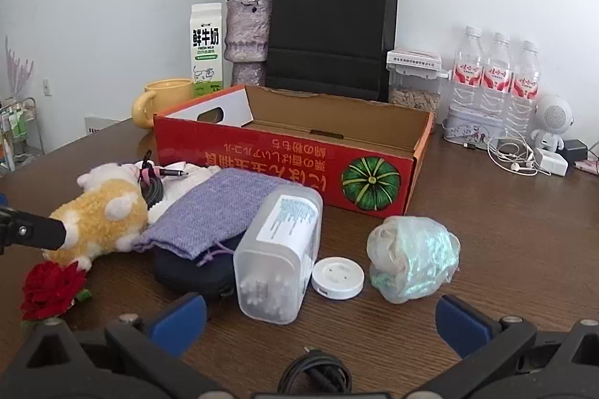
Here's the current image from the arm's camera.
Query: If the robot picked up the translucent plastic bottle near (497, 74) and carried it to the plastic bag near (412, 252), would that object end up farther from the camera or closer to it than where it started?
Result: closer
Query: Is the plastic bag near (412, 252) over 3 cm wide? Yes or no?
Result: yes
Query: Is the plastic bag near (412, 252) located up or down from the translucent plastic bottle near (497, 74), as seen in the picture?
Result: down
